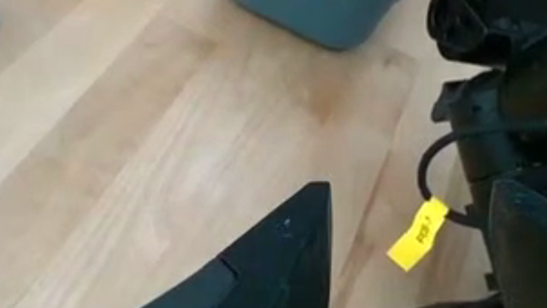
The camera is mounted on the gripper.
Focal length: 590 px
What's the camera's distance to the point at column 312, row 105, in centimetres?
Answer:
Approximately 40.8 centimetres.
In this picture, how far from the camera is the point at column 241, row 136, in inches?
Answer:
Approximately 15.0 inches.
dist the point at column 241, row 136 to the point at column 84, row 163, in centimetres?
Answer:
Approximately 9.3 centimetres.
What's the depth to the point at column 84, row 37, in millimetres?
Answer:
Approximately 397 millimetres.
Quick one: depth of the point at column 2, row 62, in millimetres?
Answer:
Approximately 373 millimetres.
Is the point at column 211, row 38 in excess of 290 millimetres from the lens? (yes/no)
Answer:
Yes.
